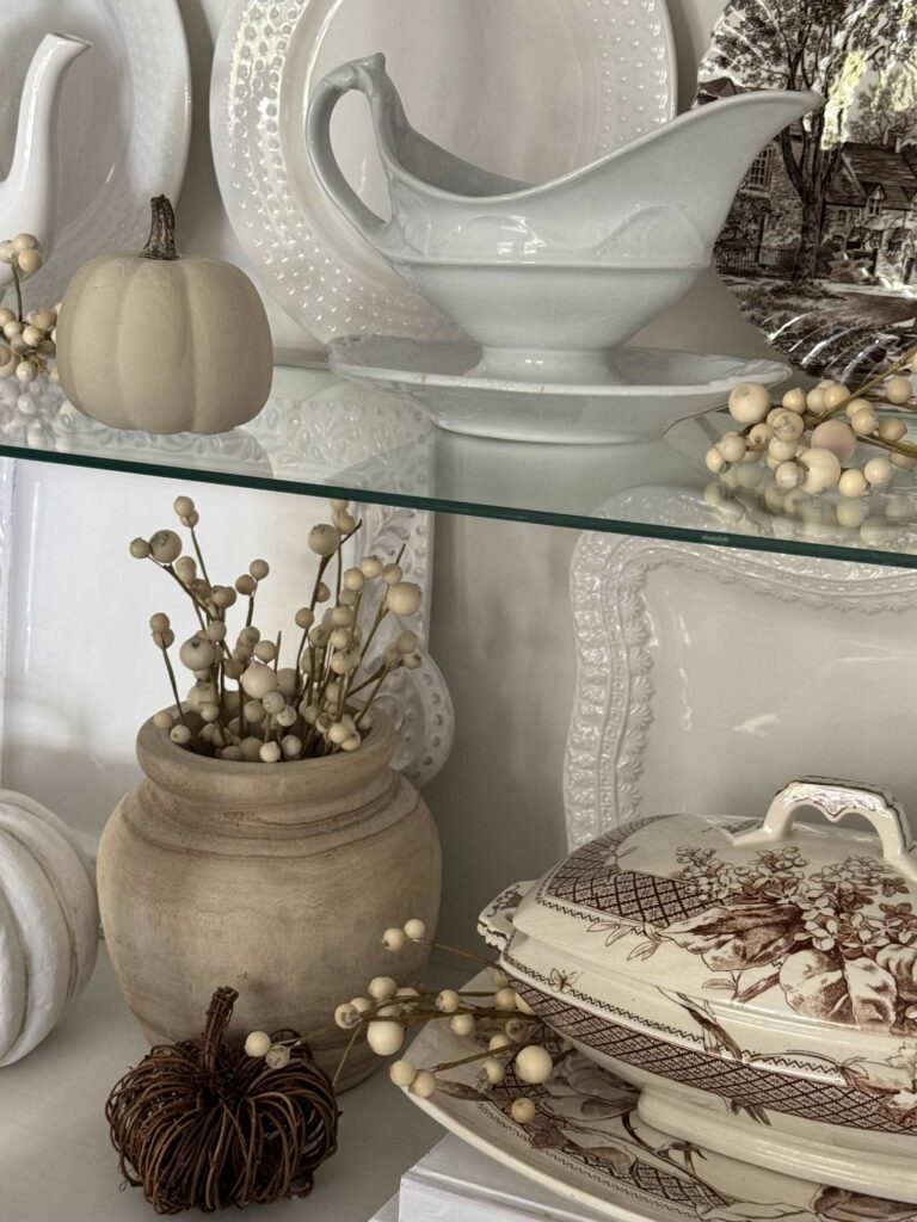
Is the wooden vase small enough across to fit a 32 centimetres opening?
yes

Need the white ceramic saucer's length. (in cm)
19.2 centimetres

Find the true width of the grapevine twig pumpkin at (x=220, y=1121). (in cm)
9.6 centimetres

